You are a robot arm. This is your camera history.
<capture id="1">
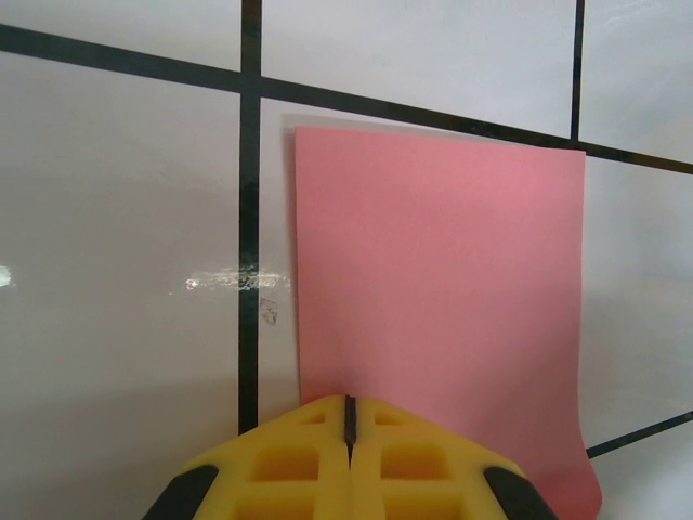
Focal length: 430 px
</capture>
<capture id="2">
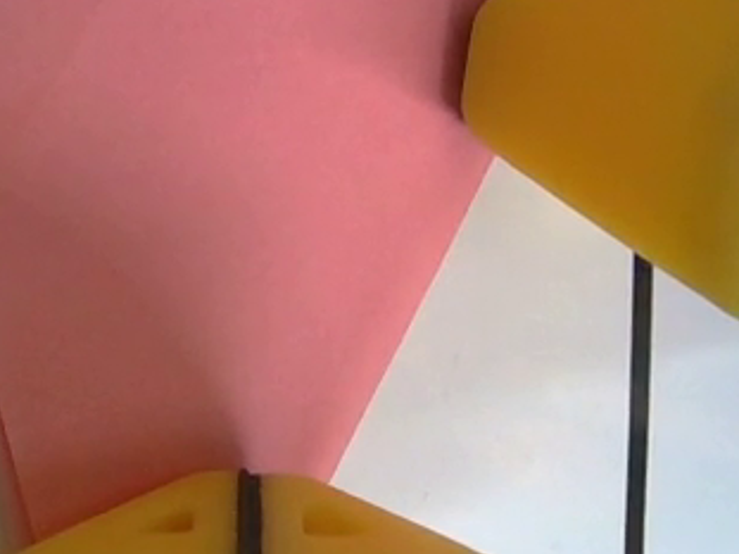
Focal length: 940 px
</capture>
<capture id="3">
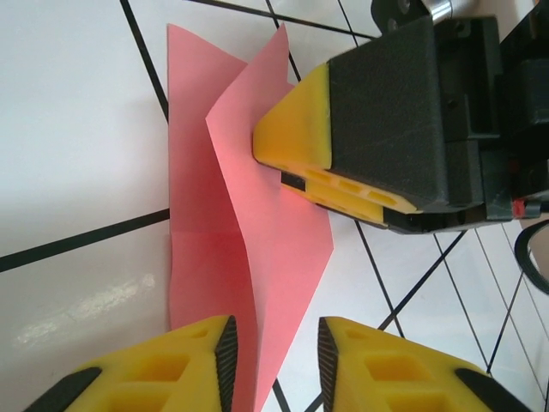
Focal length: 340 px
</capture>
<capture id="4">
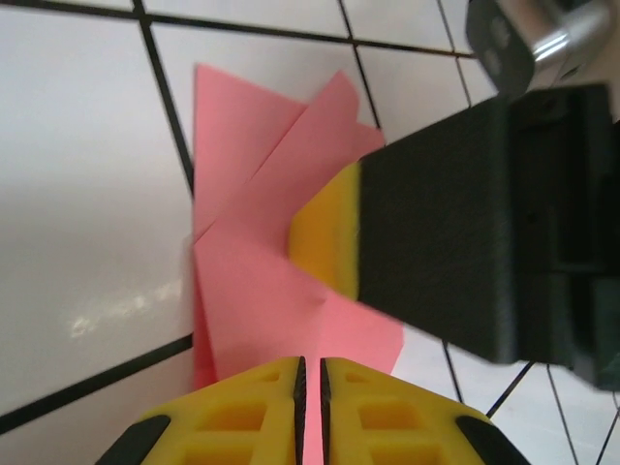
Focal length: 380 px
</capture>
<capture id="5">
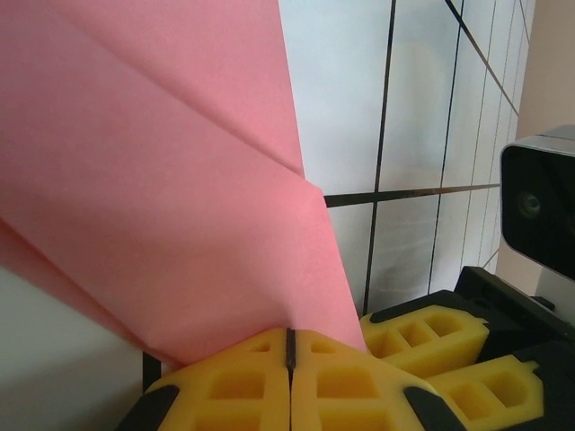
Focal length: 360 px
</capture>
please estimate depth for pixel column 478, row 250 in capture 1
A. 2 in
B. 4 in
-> B
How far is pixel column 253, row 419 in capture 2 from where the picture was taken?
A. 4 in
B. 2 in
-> A
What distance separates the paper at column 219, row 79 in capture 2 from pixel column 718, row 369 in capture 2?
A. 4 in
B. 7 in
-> A
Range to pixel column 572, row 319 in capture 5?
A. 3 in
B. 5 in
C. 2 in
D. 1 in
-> B
